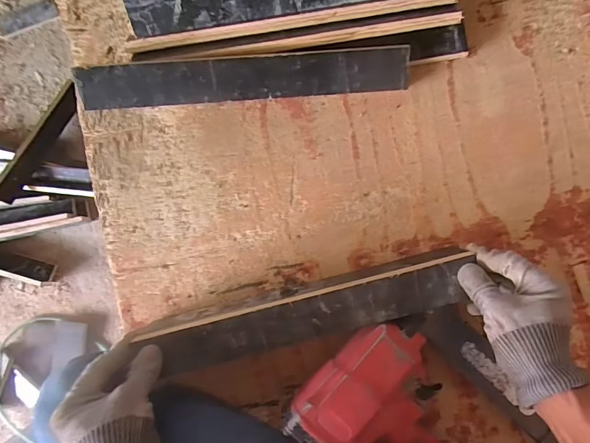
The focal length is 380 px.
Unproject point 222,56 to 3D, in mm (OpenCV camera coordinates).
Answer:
(-79, -183, 432)

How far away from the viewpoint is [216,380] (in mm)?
476

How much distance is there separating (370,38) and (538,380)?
0.378m

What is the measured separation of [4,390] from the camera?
45.63 inches

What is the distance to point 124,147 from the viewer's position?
19.32 inches

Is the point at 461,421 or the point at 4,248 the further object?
the point at 4,248

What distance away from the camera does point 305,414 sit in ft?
1.287

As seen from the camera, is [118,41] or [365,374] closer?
[365,374]

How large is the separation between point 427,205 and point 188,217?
0.292 metres

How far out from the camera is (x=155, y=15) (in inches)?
16.96

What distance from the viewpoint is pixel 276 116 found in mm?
472

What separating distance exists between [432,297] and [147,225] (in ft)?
1.136

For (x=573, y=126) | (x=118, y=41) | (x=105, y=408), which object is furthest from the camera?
(x=118, y=41)

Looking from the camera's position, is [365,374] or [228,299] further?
[228,299]

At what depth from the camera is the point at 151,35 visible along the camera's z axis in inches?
17.31

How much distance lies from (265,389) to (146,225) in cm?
24.9

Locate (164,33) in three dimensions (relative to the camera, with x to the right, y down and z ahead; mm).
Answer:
(-145, -210, 442)

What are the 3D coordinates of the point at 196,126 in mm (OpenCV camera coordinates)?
(-120, -118, 484)

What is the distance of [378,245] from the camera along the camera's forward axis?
1.498 feet

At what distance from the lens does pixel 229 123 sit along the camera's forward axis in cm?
47.8

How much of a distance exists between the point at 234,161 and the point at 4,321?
1134 mm

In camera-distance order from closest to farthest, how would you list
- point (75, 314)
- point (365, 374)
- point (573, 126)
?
point (365, 374), point (573, 126), point (75, 314)

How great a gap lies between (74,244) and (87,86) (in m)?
0.893
